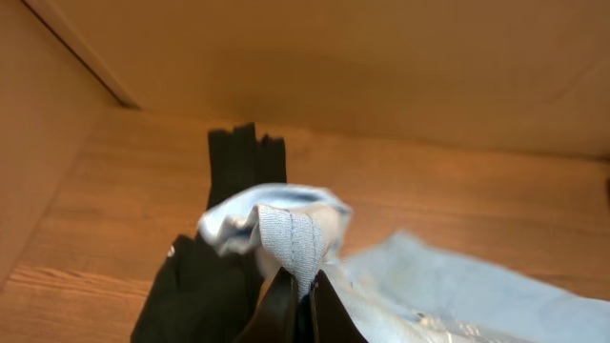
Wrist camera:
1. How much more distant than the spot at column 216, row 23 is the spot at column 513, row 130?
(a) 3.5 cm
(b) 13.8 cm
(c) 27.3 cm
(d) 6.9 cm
b
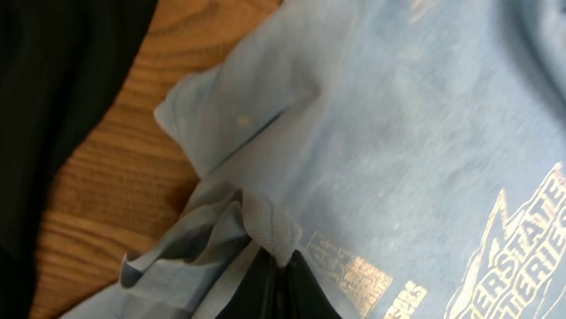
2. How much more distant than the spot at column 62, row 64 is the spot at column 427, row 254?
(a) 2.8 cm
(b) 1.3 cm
a
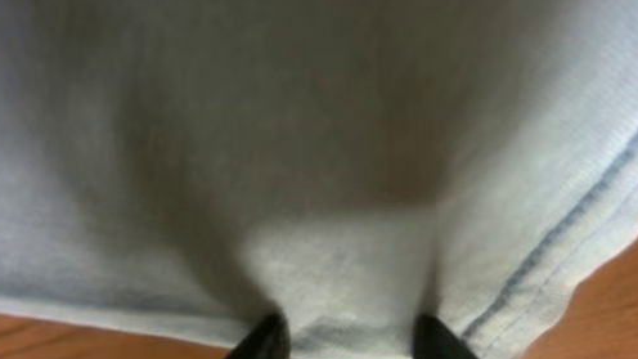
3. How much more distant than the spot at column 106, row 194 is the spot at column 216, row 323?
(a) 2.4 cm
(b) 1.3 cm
a
